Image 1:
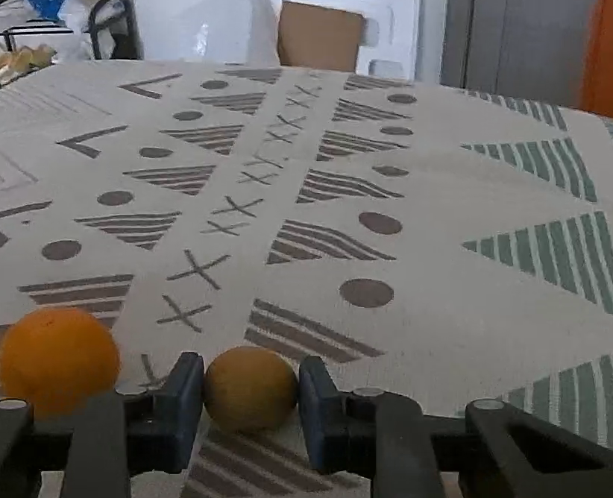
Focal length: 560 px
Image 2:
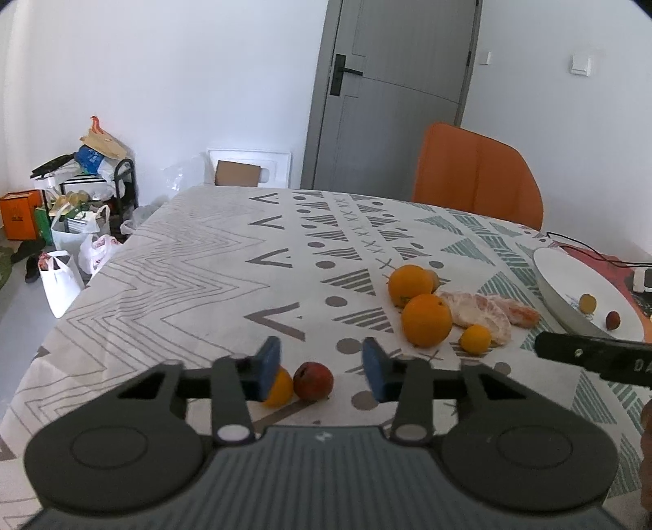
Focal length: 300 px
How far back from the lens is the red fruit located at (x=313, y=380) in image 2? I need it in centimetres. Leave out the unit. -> 16.5
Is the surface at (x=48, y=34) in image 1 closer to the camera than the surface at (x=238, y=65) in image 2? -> no
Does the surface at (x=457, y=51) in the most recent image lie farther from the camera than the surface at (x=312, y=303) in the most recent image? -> yes
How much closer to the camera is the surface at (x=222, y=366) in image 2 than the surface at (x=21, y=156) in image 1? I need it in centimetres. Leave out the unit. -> 20.6
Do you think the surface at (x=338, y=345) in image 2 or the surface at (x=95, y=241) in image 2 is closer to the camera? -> surface at (x=338, y=345) in image 2
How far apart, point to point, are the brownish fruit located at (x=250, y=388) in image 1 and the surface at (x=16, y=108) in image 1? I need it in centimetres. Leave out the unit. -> 32.9
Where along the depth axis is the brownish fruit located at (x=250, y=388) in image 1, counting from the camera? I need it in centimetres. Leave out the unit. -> 13.4
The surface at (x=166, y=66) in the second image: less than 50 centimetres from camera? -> no
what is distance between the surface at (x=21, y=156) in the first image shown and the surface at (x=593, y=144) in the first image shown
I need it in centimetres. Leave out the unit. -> 34.5
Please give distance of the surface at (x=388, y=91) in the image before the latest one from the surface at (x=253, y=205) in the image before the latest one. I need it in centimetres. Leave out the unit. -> 15.6
